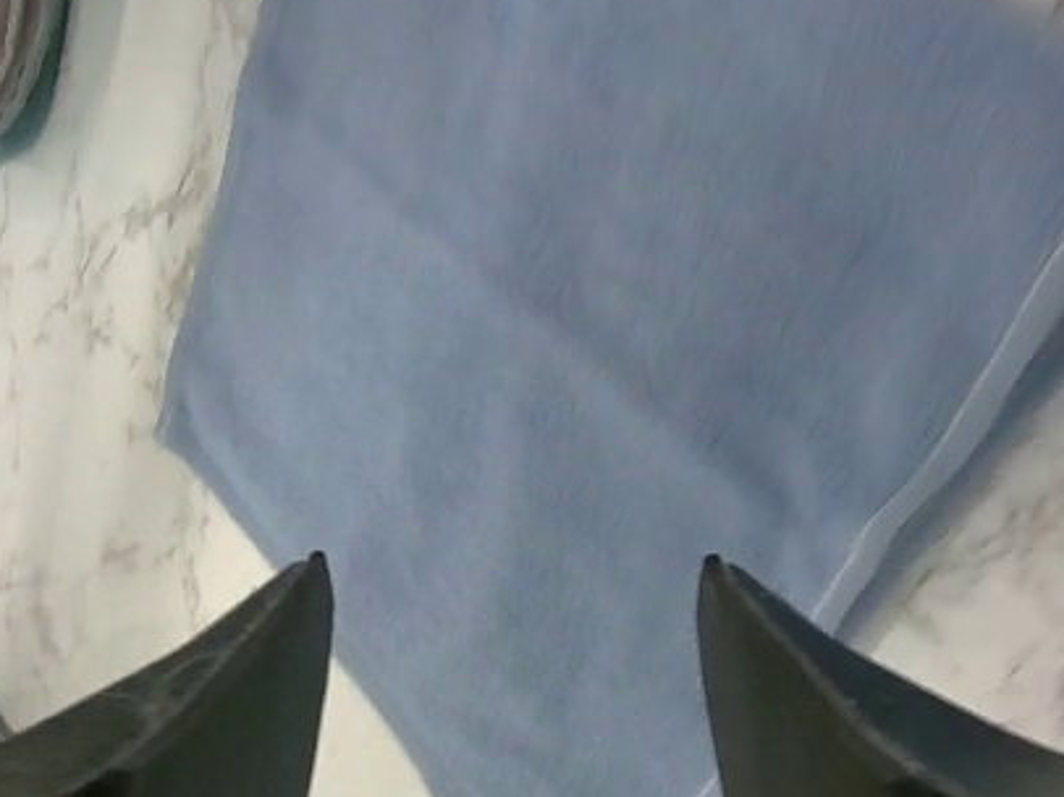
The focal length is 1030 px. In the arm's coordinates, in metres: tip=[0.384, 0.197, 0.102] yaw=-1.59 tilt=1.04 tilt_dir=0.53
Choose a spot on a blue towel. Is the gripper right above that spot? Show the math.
Blue towel: pixel (661, 218)
Where the gripper would land: (799, 528)
Offset right in the image ≈ -0.033 m
Offset up in the image ≈ 0.068 m
Image right, in the arm's axes = (cos(yaw), sin(yaw)) = (cos(-1.59), sin(-1.59)) = (-0.019, -1.000)
Image up, in the arm's axes = (-sin(yaw), cos(yaw)) = (1.000, -0.019)
Move = offset right × image right + offset up × image up = -0.033 × (-0.019, -1.000) + 0.068 × (1.000, -0.019) = (0.069, 0.032) m
Goal = tip + move = (0.384, 0.197) + (0.069, 0.032) = (0.453, 0.229) m
Length of the move = √(0.069² + 0.032²) = 0.076 m
Lined up (within 0.02 m)? 0.076 ≥ 0.02, so no
